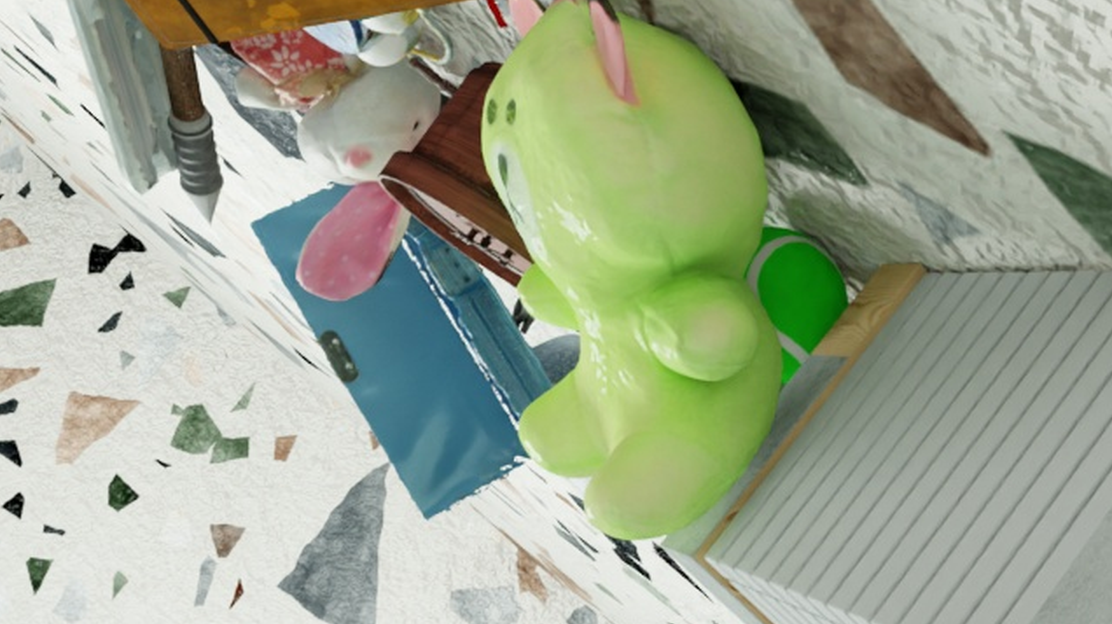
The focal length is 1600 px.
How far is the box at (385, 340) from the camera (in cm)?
98.7
